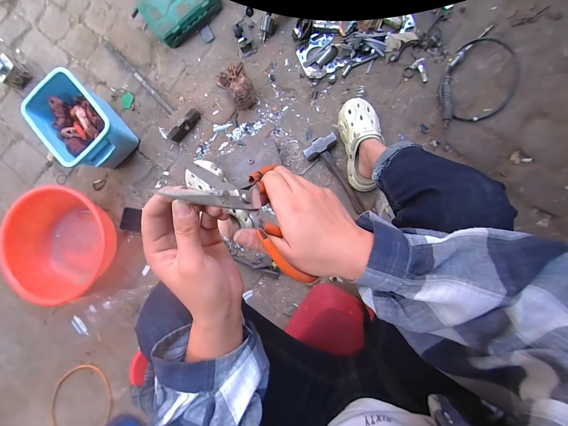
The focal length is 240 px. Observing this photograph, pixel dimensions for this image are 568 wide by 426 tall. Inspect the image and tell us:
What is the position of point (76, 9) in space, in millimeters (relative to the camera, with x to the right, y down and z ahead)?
(-718, -703, 841)

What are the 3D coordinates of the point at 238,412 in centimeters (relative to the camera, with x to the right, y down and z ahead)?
(-4.6, 20.1, 24.5)

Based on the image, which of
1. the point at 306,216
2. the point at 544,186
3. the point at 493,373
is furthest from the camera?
the point at 544,186

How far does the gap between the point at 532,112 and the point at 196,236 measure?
824 millimetres

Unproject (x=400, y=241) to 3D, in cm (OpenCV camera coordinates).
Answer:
(11.6, 2.8, 24.3)

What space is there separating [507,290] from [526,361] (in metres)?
0.063

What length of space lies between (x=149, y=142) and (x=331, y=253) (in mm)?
815

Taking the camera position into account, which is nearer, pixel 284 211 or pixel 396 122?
pixel 284 211

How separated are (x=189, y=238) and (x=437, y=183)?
0.289 m

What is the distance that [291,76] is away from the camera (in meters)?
0.746

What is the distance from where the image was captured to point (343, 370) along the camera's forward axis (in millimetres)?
460

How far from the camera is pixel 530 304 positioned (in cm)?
22.4

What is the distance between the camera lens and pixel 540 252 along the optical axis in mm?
219

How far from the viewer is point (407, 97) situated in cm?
68.5

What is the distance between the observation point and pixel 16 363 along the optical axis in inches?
34.96

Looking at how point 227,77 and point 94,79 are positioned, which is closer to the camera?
point 227,77

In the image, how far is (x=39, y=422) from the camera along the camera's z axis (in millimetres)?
872

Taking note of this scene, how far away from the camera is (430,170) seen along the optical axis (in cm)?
33.4

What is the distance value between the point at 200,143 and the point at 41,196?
1.653ft

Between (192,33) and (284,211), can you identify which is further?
(192,33)

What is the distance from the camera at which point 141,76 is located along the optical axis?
80.8 centimetres

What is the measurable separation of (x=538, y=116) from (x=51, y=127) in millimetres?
1321

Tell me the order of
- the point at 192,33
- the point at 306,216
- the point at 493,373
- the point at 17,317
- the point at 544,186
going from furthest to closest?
the point at 17,317 > the point at 192,33 > the point at 544,186 > the point at 493,373 > the point at 306,216
